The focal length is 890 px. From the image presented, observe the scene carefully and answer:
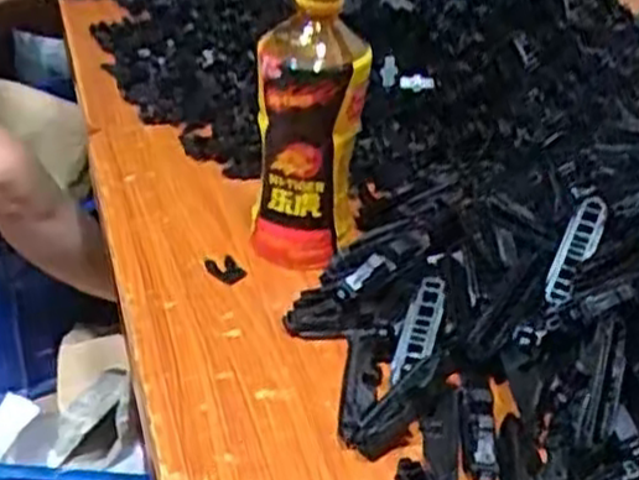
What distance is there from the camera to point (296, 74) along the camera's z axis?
1.810 ft

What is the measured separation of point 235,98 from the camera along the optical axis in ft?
2.55

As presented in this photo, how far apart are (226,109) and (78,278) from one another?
17.63 inches

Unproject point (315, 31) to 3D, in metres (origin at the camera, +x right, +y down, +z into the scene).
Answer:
(-0.003, -0.127, 0.548)

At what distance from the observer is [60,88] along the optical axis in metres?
1.64

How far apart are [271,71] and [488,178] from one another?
0.23 meters

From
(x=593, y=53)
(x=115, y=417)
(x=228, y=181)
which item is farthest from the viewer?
(x=115, y=417)

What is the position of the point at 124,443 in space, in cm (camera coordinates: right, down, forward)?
(-24.5, 25.5, 110.9)

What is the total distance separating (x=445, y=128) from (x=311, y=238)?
18.7 cm

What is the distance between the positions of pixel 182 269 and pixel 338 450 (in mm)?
193

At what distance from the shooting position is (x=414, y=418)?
1.614ft

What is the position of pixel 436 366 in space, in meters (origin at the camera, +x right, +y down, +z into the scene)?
(0.068, 0.074, 0.517)

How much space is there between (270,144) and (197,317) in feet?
0.41

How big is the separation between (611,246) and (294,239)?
0.669ft

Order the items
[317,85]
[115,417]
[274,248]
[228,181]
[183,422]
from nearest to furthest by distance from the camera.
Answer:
[183,422], [317,85], [274,248], [228,181], [115,417]

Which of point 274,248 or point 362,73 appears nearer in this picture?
point 362,73

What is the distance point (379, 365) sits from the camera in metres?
0.53

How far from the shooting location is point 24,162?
1.04 meters

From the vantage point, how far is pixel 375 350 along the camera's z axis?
0.54 metres

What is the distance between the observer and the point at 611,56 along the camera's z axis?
2.650 ft

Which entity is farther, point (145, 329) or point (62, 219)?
point (62, 219)

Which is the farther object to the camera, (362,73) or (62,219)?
(62,219)

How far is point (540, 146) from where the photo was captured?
0.73 m
